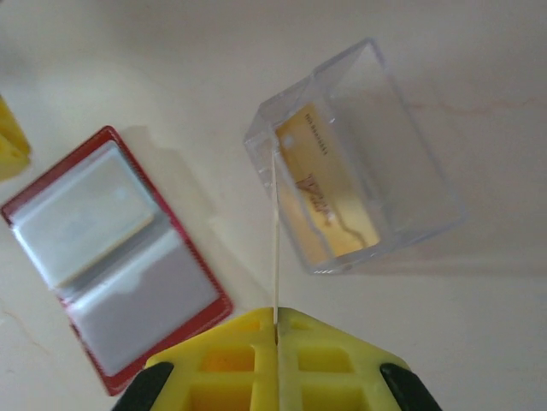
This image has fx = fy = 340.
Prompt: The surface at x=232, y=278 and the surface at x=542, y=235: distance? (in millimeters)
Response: 202 mm.

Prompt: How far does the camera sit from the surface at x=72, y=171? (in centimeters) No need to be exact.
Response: 23 cm.

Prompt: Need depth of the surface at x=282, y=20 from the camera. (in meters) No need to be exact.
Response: 0.23 m.

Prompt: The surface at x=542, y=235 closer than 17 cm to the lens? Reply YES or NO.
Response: NO.

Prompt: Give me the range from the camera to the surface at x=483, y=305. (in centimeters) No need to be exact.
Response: 21 cm.

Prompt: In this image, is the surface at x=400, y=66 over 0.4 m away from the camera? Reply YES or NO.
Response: NO.

